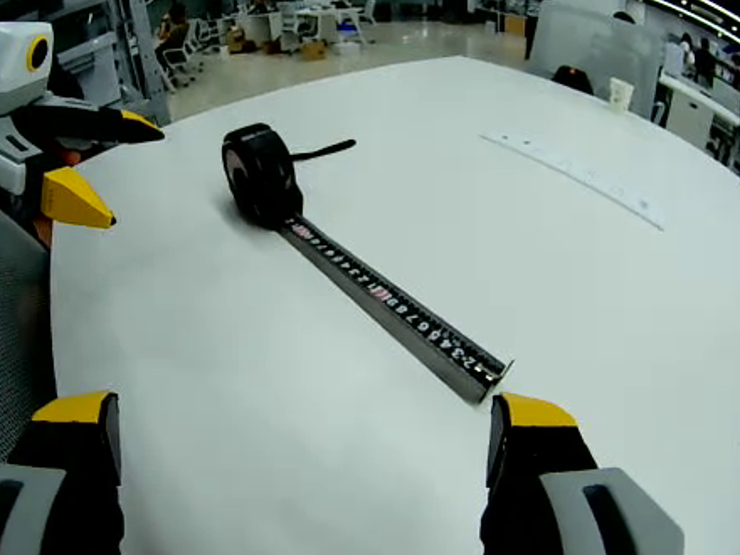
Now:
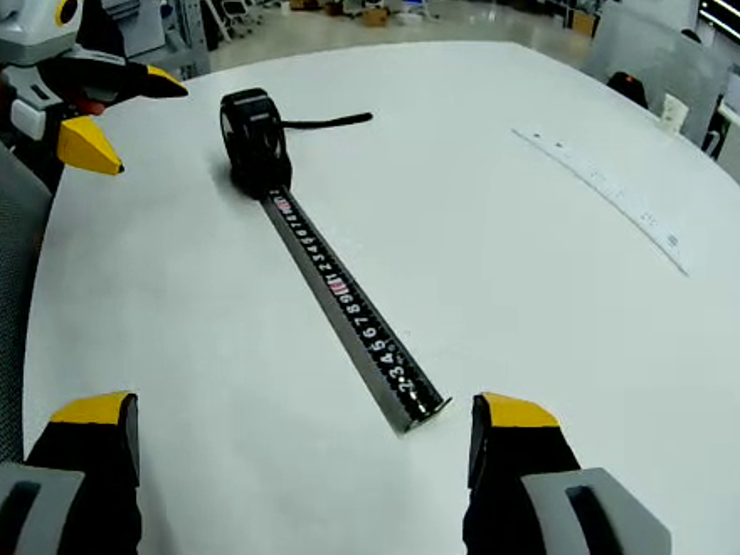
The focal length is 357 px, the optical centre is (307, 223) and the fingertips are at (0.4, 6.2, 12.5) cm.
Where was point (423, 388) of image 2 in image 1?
[485, 360]
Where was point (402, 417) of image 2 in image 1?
[473, 389]
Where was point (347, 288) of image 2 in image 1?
[389, 293]
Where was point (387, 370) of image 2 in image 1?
[450, 353]
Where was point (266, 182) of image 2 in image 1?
[282, 212]
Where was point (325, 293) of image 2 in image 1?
[370, 302]
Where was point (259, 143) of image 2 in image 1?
[273, 174]
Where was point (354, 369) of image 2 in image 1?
[416, 361]
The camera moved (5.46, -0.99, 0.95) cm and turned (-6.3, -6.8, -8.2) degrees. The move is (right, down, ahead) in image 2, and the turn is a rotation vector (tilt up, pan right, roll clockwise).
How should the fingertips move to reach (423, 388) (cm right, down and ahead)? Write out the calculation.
Match in image 1: (485, 360)
Lens distortion: too large to triangulate
Estimated depth: about 16.9 cm
Right of the camera: about 6.2 cm
Down from the camera: about 8.8 cm
From the fingertips = (right, down, depth) - fingertips = (6.2, 8.8, 16.9) - (0.4, 6.2, 12.5) = (5.8, 2.6, 4.4) cm
If I closed now, would that point be between the fingertips? no
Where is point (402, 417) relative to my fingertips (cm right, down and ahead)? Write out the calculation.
Match in image 1: (473, 389)
Lens distortion: too large to triangulate
Estimated depth: about 16.4 cm
Right of the camera: about 5.1 cm
Down from the camera: about 10.3 cm
From the fingertips = (right, down, depth) - fingertips = (5.1, 10.3, 16.4) - (0.4, 6.2, 12.5) = (4.7, 4.1, 3.9) cm
If I closed now, would that point be between the fingertips? no
